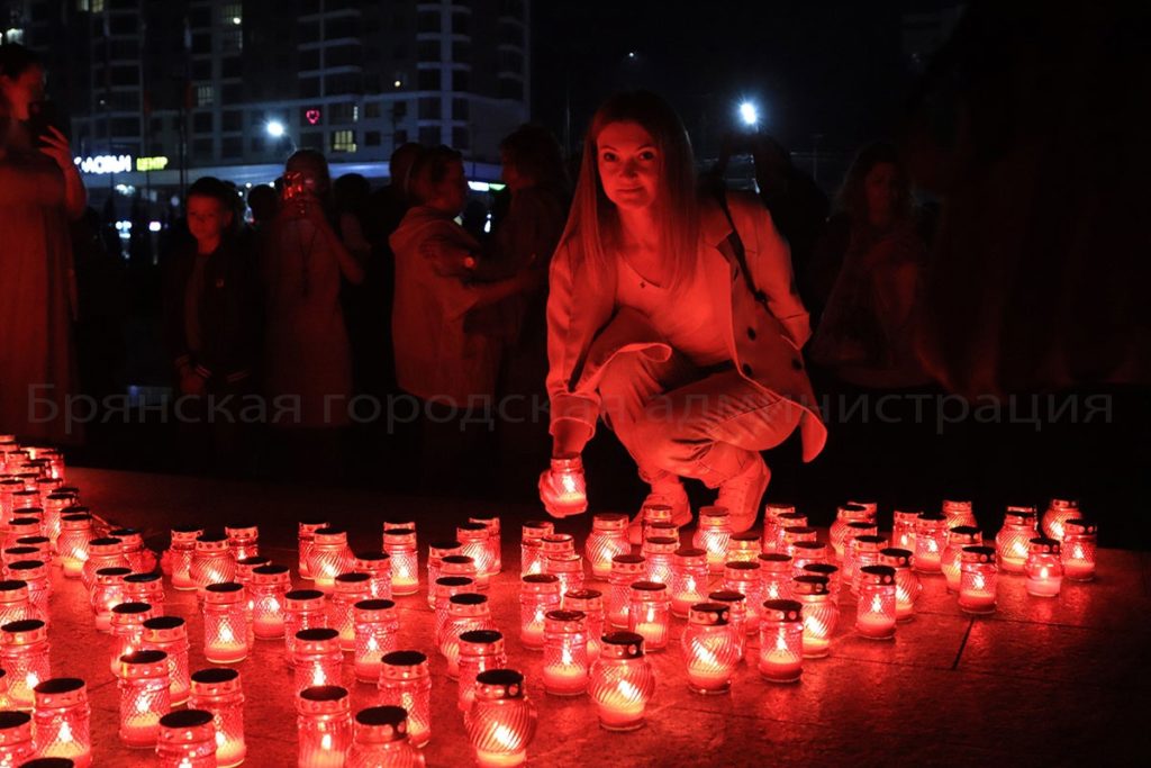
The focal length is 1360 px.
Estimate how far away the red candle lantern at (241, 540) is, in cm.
460.9
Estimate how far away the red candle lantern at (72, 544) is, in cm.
478.1
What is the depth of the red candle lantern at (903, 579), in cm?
421.5
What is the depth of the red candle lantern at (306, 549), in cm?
463.7
